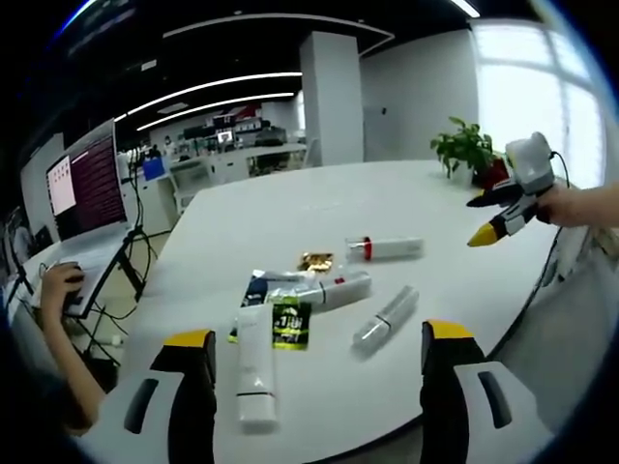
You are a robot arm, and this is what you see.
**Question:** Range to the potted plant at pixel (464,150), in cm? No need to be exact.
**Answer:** I'd say 73 cm.

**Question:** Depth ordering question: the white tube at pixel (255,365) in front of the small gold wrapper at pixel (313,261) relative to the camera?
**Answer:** yes

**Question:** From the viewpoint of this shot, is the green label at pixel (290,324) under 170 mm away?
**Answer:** no

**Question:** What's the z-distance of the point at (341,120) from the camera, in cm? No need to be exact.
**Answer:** Looks like 268 cm.

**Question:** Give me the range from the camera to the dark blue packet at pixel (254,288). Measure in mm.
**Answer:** Depth: 345 mm.

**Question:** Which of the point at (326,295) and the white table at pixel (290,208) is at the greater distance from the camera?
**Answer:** Farther: the white table at pixel (290,208)

